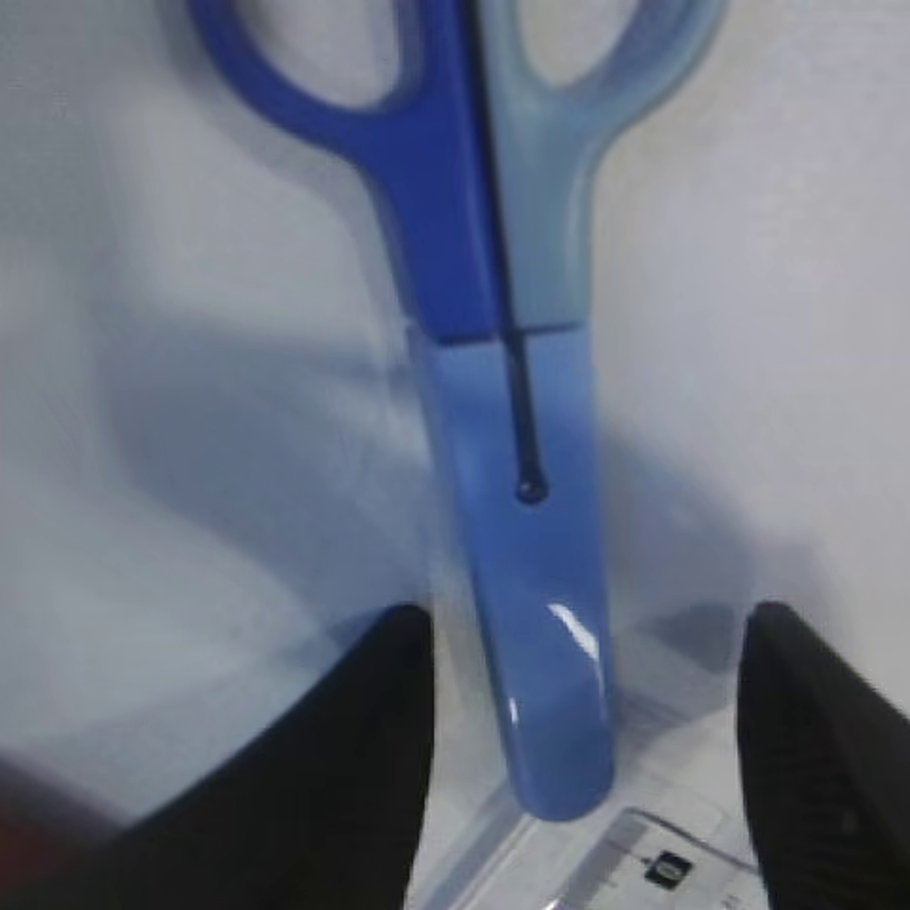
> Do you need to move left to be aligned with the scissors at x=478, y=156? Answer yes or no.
yes
